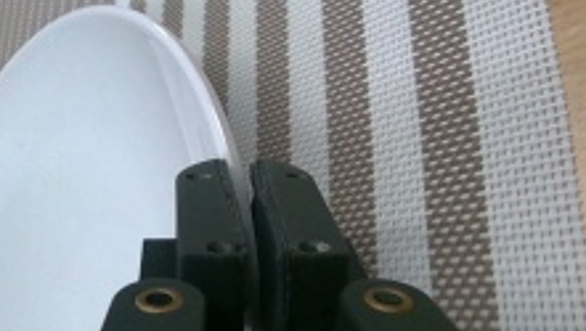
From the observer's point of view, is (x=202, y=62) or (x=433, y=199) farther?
(x=202, y=62)

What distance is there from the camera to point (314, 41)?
0.148 m

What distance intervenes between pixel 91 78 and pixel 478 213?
12.7 cm

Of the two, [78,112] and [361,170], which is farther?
[78,112]

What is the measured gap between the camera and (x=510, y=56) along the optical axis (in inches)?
4.51

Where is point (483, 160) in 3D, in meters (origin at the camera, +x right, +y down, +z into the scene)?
(0.034, -0.001, 0.113)

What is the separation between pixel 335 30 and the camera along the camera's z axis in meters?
0.145

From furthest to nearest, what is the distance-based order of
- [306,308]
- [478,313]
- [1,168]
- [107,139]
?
[1,168], [107,139], [478,313], [306,308]

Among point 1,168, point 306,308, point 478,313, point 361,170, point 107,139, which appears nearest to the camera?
point 306,308

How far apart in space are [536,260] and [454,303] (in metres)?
0.016

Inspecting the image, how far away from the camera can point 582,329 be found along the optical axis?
0.316ft

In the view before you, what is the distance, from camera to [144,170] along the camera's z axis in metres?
0.162

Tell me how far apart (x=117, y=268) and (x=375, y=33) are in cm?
9.6

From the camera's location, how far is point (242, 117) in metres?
0.160

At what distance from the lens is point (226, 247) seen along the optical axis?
0.077 m

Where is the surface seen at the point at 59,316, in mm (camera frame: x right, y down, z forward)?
(-76, 50, 179)

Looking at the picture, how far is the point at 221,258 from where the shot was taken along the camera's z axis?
74 mm

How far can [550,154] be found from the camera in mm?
106

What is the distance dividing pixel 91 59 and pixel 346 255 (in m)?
0.134

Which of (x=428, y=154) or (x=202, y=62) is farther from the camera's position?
(x=202, y=62)

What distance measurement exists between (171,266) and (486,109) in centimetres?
6.7

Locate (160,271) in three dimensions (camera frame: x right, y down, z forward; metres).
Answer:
(-0.020, 0.016, 0.083)

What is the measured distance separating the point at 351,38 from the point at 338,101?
0.016m
